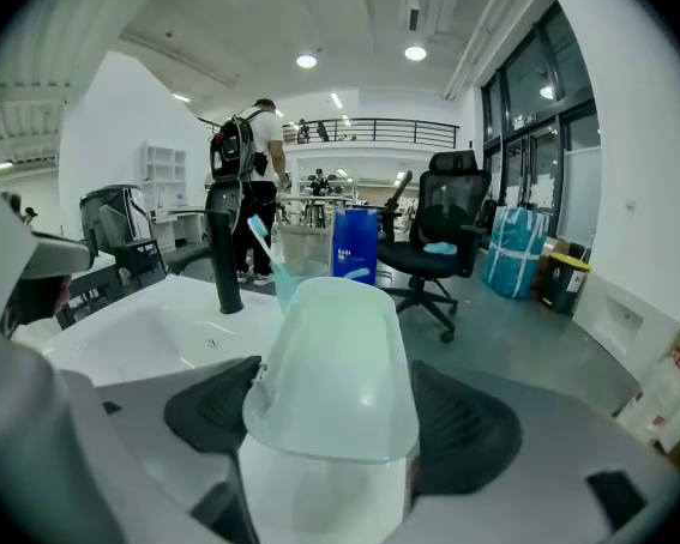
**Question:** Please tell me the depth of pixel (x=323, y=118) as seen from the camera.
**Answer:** It's about 4832 millimetres away.

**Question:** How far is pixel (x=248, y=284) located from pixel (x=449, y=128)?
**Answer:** It comes to 6368 millimetres.

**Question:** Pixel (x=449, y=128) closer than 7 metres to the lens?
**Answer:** yes

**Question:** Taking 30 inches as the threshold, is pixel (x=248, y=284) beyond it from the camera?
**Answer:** yes

